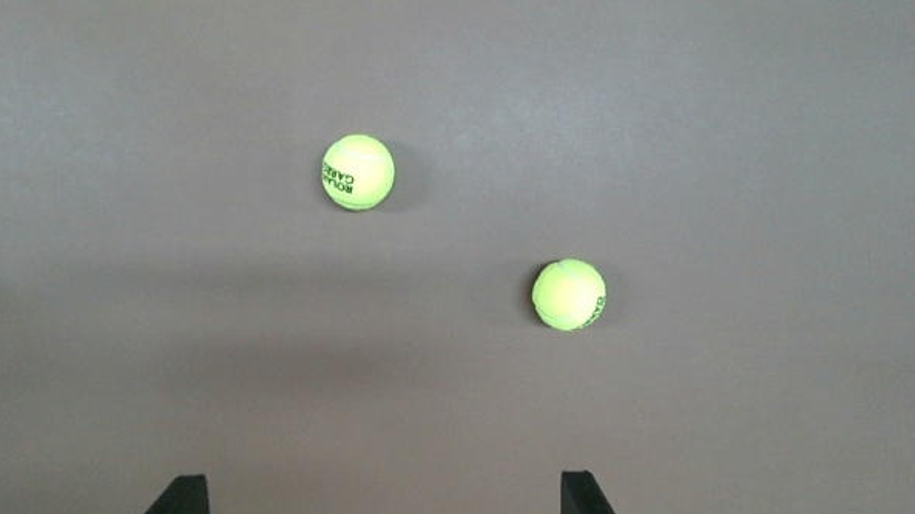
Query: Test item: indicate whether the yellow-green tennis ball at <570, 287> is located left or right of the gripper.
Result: Right.
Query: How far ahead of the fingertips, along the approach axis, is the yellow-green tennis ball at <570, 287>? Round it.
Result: 0.38 meters.
